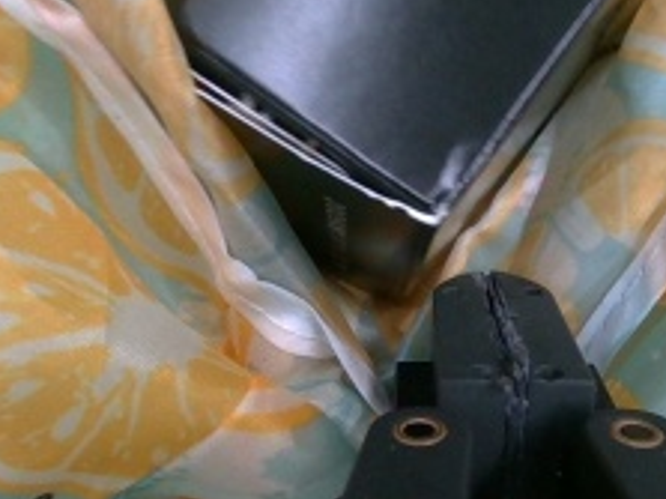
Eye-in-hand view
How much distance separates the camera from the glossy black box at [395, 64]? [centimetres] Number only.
10.1
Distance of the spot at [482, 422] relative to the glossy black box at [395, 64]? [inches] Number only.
2.2
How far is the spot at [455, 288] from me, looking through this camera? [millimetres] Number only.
106
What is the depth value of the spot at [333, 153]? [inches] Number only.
3.9
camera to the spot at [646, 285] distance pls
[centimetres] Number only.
10.1
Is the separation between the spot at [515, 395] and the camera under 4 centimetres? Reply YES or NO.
NO
